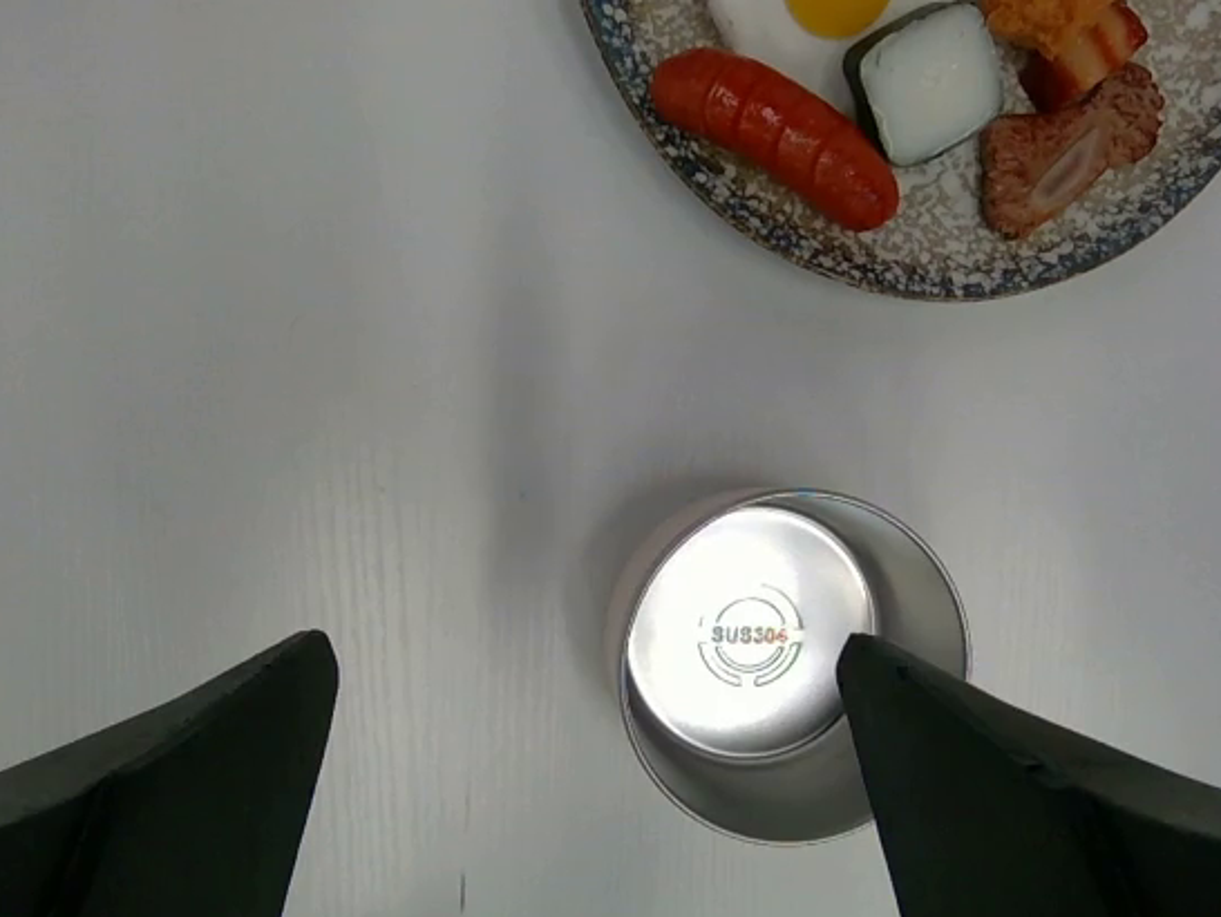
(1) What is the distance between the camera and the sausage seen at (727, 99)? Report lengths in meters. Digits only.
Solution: 0.29
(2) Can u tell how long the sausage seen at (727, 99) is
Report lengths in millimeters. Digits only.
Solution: 92
